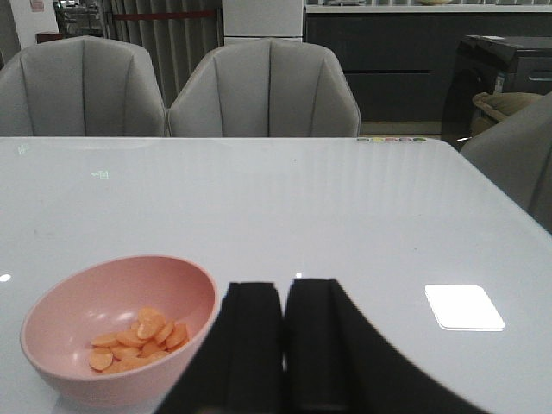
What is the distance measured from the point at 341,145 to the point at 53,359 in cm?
62.7

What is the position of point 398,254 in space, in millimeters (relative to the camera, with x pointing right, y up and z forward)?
(140, -64, 478)

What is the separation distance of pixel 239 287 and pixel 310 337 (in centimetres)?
2.7

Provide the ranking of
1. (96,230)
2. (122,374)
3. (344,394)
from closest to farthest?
(344,394)
(122,374)
(96,230)

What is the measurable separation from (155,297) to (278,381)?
1.043 ft

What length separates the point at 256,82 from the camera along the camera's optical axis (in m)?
1.139

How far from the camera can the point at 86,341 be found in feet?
1.116

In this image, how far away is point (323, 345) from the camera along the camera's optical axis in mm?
90

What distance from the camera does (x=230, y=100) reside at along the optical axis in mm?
1130

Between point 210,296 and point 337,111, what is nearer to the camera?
point 210,296

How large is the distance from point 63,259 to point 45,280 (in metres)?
0.039

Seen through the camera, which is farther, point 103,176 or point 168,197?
point 103,176

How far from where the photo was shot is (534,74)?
1567 millimetres

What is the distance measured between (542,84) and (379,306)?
1.566 meters

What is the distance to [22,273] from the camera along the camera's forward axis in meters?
0.447

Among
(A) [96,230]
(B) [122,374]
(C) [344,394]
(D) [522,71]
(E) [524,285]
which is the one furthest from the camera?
(D) [522,71]

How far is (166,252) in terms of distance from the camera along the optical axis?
0.484 meters

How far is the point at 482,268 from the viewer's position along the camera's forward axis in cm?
45.3

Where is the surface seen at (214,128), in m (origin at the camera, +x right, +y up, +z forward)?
(-0.156, 0.183, 1.121)

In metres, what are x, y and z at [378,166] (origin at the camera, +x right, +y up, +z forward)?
(0.178, 0.053, 0.723)

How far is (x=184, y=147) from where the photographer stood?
820 millimetres

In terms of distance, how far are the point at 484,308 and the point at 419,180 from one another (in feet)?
0.992

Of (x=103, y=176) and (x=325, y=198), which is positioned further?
(x=103, y=176)
